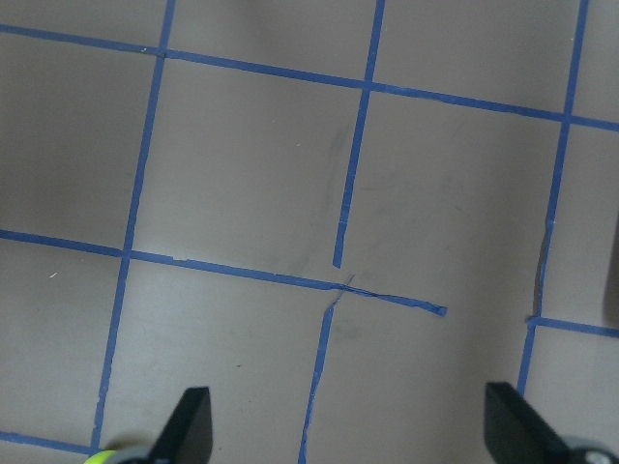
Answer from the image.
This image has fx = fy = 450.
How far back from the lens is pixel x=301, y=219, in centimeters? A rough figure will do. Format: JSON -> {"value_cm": 53}
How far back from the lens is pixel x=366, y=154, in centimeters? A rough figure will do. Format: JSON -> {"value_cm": 53}
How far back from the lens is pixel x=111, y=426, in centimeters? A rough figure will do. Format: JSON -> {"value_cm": 53}
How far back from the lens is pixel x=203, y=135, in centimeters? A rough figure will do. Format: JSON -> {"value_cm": 53}
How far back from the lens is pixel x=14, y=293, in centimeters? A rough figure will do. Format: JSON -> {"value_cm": 53}
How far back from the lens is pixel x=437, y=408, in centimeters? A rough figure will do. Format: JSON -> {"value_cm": 53}
